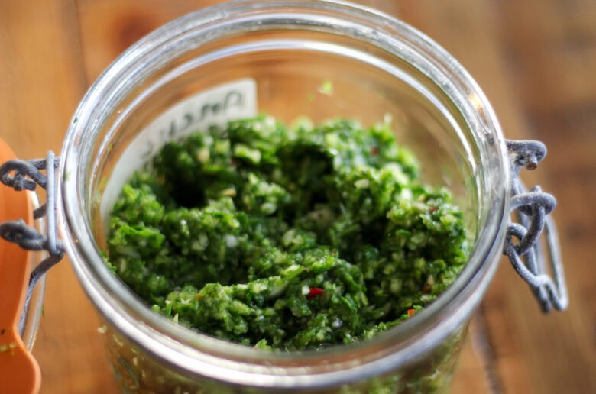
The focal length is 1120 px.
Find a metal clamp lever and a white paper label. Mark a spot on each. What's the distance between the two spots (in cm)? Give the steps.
Metal clamp lever: pixel (532, 230), depth: about 22.9 cm
White paper label: pixel (179, 127), depth: about 26.2 cm
Gap across the image: about 7.9 cm
Depth gap = 26.2 - 22.9 = 3.3 cm
Straight-line distance = sqrt(gap across the image^2 + depth gap^2) = sqrt(7.9^2 + 3.3^2) = 8.6 cm
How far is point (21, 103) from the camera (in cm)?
30.6
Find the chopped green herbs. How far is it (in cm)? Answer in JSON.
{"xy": [285, 232], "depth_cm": 25.1}
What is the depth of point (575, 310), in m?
0.296
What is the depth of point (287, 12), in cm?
25.7
